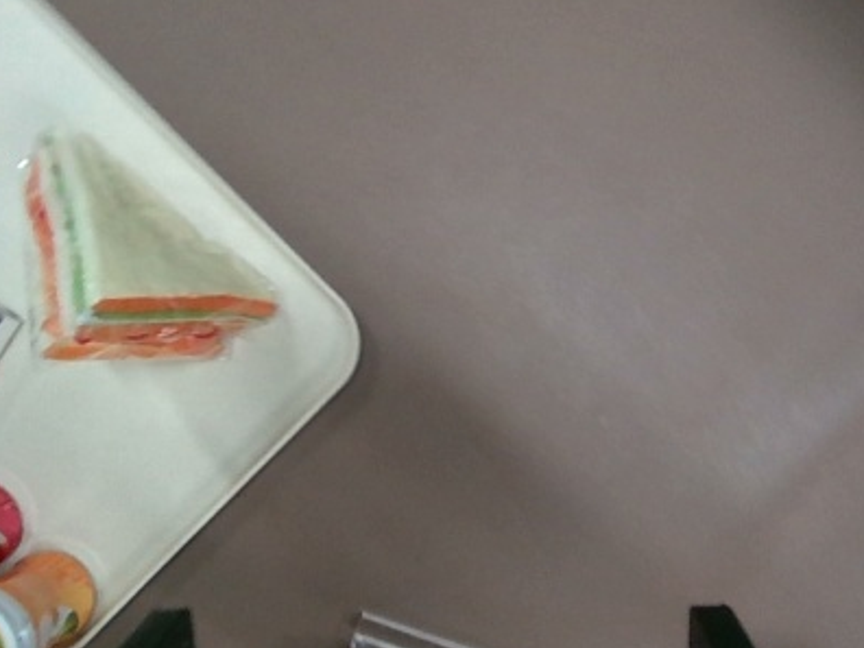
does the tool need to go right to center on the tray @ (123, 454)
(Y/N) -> N
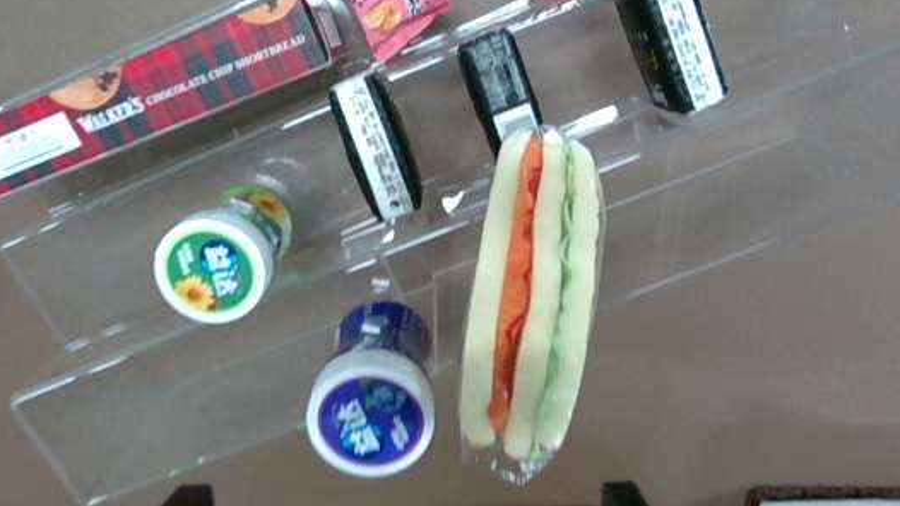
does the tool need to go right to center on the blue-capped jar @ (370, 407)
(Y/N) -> N
